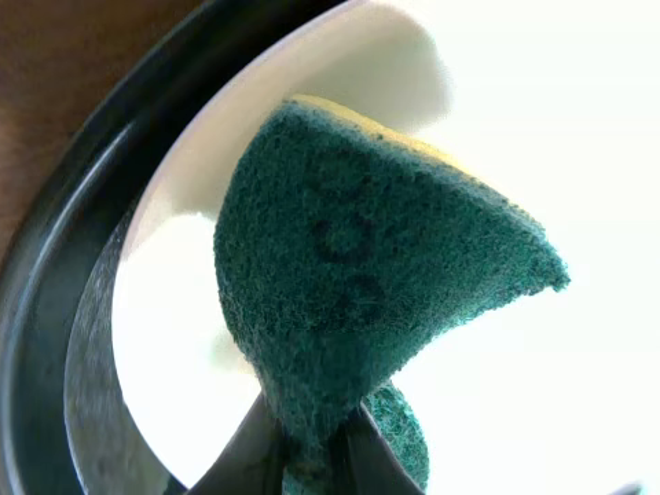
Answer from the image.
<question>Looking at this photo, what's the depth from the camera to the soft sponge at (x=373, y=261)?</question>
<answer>8.0 cm</answer>
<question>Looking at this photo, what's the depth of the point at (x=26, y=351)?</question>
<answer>11.6 cm</answer>
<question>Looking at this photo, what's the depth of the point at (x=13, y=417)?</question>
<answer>12.1 cm</answer>
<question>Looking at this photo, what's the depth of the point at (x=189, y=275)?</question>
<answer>11.2 cm</answer>
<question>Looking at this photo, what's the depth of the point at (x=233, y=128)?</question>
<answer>9.6 cm</answer>
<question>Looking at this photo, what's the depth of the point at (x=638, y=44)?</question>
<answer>10.8 cm</answer>
